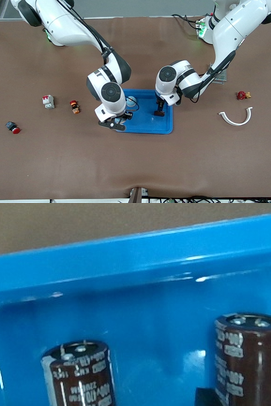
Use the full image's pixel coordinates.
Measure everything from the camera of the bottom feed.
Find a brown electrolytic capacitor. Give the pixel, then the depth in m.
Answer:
[84, 402], 0.152 m

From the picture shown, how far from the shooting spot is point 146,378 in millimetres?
181

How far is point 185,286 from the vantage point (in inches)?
6.75

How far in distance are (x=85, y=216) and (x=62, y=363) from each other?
0.221 feet

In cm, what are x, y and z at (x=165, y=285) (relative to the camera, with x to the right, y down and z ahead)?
(1.4, -0.9, 17.1)

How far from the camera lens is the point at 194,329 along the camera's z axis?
0.579ft

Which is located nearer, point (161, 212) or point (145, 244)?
point (145, 244)

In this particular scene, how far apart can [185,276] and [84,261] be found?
0.05 meters

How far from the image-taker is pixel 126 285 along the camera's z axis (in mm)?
171

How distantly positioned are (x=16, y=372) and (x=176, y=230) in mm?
105

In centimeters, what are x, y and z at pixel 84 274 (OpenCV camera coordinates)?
(-2.0, -1.2, 14.0)

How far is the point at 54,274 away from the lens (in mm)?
140

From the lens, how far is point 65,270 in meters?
0.14

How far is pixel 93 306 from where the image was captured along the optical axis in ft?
0.57

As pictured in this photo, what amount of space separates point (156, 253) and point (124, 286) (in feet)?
0.12

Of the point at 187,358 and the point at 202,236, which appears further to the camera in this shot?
the point at 187,358

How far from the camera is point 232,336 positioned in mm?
152
